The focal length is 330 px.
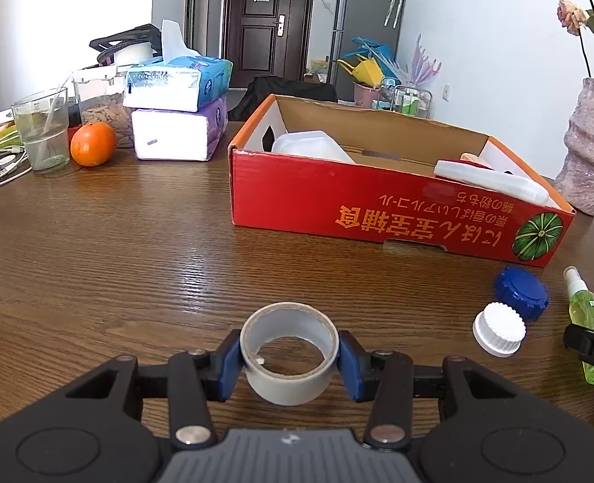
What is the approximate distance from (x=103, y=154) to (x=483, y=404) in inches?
16.97

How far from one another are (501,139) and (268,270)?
1264 mm

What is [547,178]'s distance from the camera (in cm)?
54.6

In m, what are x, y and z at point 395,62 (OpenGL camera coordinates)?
(0.836, 1.530, -2.447)

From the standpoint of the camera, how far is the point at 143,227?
0.266 m

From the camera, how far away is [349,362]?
113 mm

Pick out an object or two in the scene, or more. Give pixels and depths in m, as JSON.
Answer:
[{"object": "grey tape roll", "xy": [289, 351], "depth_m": 0.182}]

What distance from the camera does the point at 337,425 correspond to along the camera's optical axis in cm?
14.7

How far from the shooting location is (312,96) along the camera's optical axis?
4.960 feet

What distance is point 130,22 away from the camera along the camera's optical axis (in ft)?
6.186

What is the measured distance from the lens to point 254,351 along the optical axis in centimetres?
14.4

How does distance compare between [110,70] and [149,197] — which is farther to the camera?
[110,70]

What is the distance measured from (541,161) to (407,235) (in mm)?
958

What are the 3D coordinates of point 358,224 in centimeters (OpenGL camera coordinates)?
(4.9, 1.4, -26.5)

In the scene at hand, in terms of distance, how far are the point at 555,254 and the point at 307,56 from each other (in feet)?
14.364

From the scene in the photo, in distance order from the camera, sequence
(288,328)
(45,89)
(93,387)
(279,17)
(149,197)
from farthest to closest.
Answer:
(279,17), (45,89), (149,197), (288,328), (93,387)

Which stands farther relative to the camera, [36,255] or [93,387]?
[36,255]

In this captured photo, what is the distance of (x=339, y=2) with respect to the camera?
2.248m
